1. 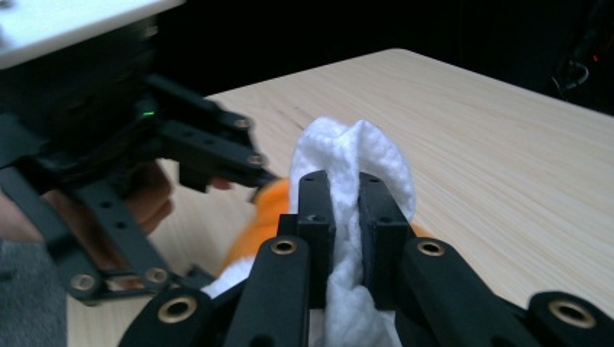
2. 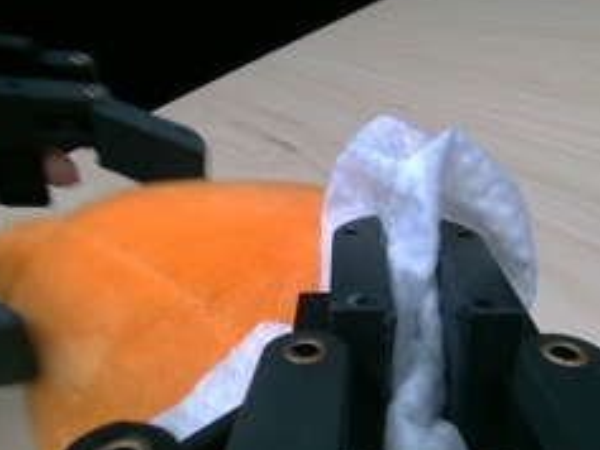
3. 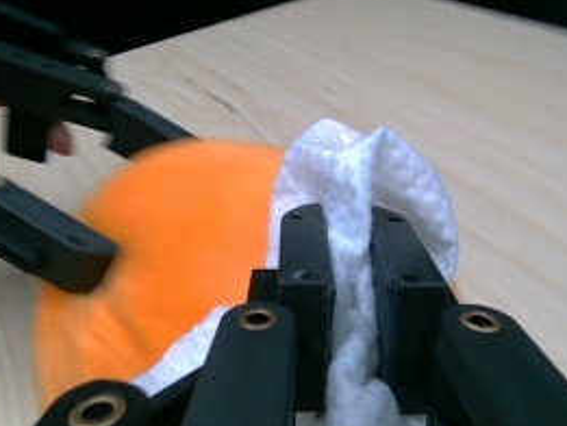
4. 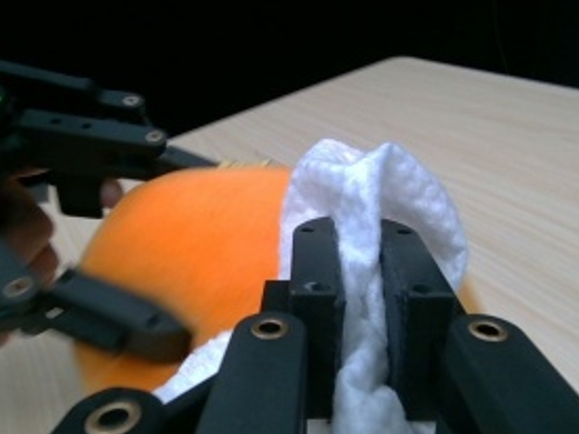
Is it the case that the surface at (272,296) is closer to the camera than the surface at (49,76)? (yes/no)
yes
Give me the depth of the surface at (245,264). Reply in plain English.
Along the camera's viewing axis, the surface at (245,264) is 11.8 cm out.
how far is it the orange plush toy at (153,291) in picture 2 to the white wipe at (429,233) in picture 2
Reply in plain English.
The segment joining the orange plush toy at (153,291) in picture 2 and the white wipe at (429,233) in picture 2 has a length of 6.0 cm.
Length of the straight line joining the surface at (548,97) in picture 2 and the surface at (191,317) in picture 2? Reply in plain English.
The vector from the surface at (548,97) in picture 2 to the surface at (191,317) in picture 2 has a length of 31.6 cm.
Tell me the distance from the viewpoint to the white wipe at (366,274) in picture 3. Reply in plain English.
The scene depth at the white wipe at (366,274) in picture 3 is 8.8 cm.
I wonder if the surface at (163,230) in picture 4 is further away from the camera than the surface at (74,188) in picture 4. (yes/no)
no
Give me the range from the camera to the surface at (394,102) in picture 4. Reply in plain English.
From the lens, the surface at (394,102) in picture 4 is about 52.9 cm away.
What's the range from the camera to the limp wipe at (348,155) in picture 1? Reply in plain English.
The limp wipe at (348,155) in picture 1 has a depth from the camera of 9.2 cm.
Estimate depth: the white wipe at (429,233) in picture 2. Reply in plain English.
Judging by eye, the white wipe at (429,233) in picture 2 is 9.1 cm from the camera.
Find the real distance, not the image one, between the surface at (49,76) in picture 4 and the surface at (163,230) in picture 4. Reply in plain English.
In the real scene, the surface at (49,76) in picture 4 and the surface at (163,230) in picture 4 are separated by 8.5 cm, point to point.
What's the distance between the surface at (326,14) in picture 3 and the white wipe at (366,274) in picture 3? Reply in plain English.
The actual distance between the surface at (326,14) in picture 3 and the white wipe at (366,274) in picture 3 is close to 53.3 cm.
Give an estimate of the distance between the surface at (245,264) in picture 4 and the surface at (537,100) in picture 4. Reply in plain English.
The Euclidean distance from the surface at (245,264) in picture 4 to the surface at (537,100) in picture 4 measures 46.5 cm.
